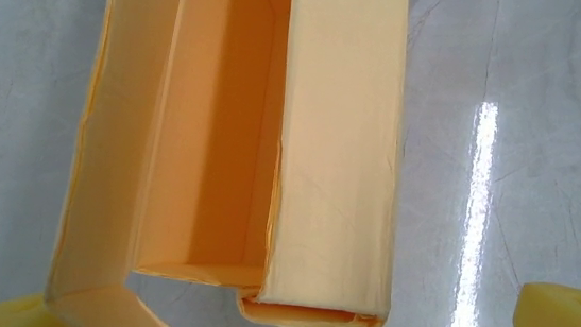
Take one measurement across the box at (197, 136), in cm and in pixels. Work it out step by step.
Physical span ≈ 7.8 cm
Edge pixels: (80, 128), (400, 150)
Apparent span = √((400 - 80)² + (150 - 128)²) = 321 px
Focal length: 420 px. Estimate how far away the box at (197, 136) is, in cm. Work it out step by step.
Distance from the camera = focal length · physical span / apparent span = 420 · 7.8 / 321 = 10.2 cm
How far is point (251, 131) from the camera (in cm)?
20.6
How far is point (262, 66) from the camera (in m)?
0.22
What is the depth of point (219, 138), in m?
0.17
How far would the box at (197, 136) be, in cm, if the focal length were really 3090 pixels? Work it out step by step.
Distance from the camera = focal length · physical span / apparent span = 3090 · 7.8 / 321 = 75.1 cm
